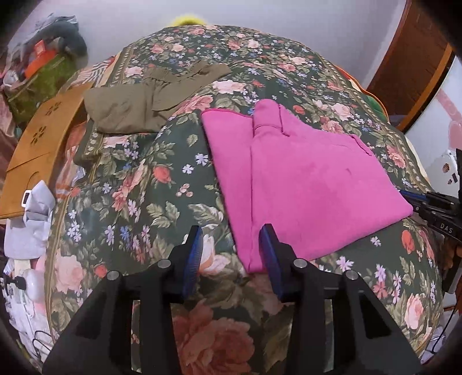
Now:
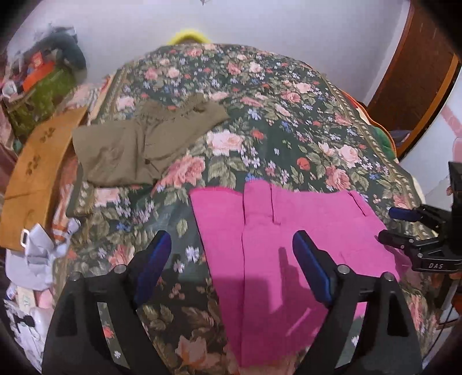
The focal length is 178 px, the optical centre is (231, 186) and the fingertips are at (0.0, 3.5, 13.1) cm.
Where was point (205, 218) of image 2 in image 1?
[214, 130]
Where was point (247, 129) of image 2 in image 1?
[248, 80]
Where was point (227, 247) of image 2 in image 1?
[234, 154]
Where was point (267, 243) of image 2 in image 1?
[276, 149]
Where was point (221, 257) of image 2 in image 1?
[228, 161]
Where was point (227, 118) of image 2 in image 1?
[230, 72]
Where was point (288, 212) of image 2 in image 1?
[296, 129]
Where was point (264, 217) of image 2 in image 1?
[274, 128]
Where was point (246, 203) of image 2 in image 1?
[256, 118]
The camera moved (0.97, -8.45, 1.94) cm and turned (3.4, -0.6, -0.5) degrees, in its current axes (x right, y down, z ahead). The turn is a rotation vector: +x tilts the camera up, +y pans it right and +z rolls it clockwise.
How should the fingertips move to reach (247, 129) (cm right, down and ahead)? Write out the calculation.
In image 1: (248, 80)
Lens distortion: too large to triangulate
Estimated depth ≈ 27.4 cm
Right of the camera ≈ 2.5 cm
Down from the camera ≈ -9.0 cm
Offset = (right, down, depth) − fingertips = (2.5, -9.0, 27.4) − (0.0, 3.5, 13.1) = (2.5, -12.5, 14.3) cm
Between the fingers? no
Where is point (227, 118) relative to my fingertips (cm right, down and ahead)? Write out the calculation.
In image 1: (230, 72)
Lens distortion: too large to triangulate
Estimated depth ≈ 27.8 cm
Right of the camera ≈ -0.7 cm
Down from the camera ≈ -11.1 cm
Offset = (right, down, depth) − fingertips = (-0.7, -11.1, 27.8) − (0.0, 3.5, 13.1) = (-0.7, -14.6, 14.7) cm
Between the fingers? no
